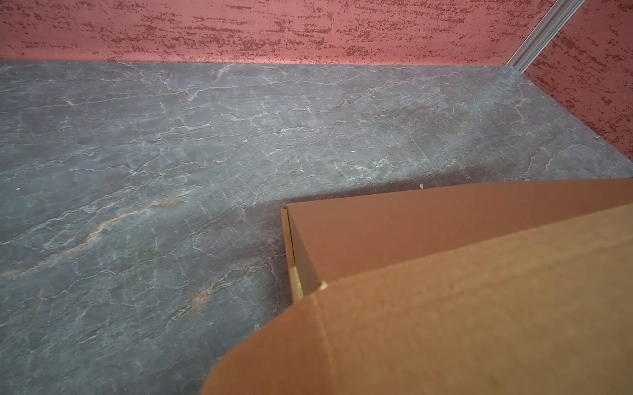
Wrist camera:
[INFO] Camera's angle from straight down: 35 degrees
